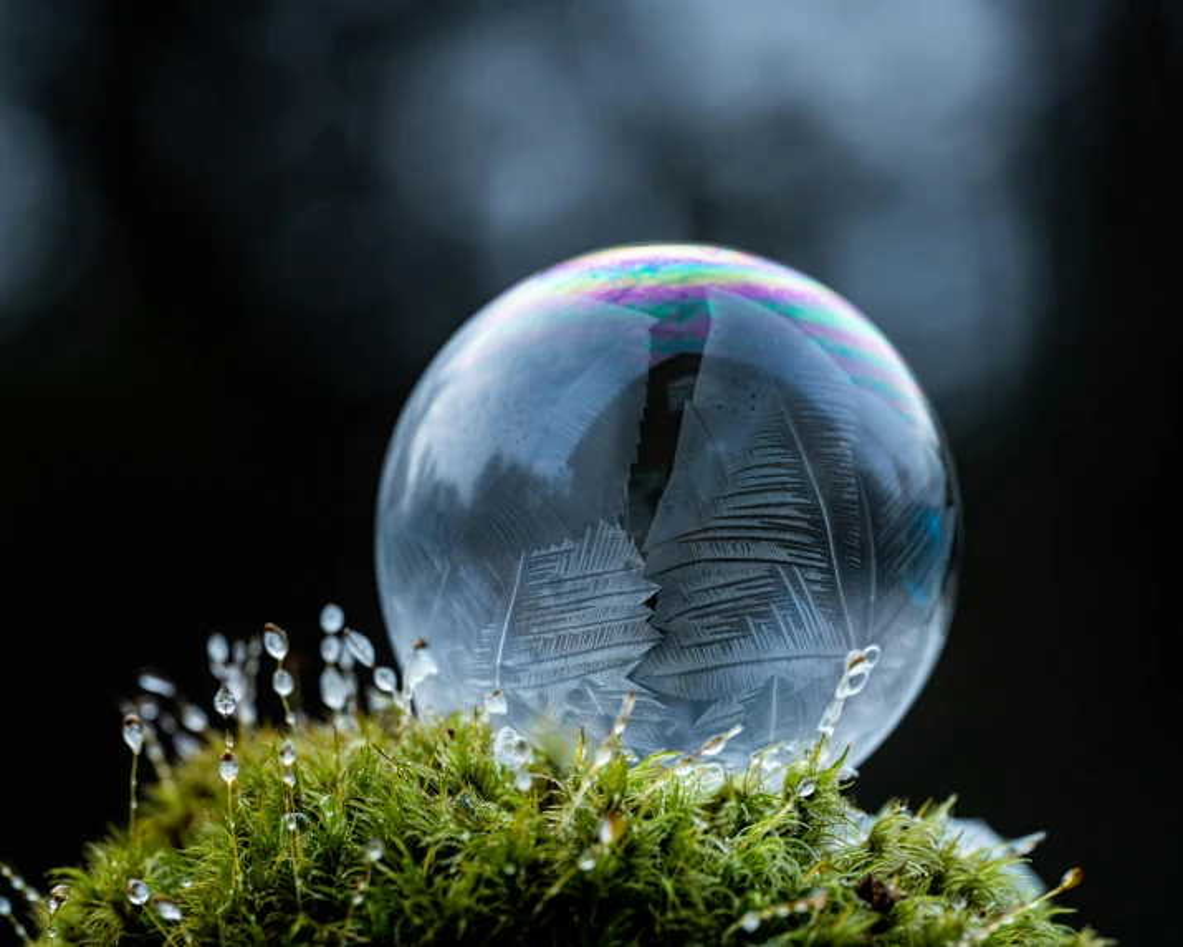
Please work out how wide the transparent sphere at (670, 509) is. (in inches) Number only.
1.5
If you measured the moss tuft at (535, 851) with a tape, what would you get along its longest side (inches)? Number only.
2.4
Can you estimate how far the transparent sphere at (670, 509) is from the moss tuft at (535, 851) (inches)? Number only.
0.9
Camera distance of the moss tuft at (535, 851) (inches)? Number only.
3.6
